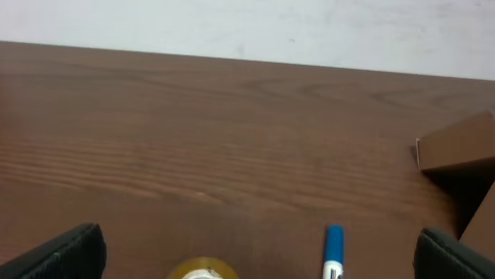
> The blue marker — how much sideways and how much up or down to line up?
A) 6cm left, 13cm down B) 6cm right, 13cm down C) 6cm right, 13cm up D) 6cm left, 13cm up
B
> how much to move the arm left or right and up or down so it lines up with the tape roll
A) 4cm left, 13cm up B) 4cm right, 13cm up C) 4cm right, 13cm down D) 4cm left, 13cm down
D
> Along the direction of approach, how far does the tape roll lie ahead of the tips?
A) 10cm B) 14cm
A
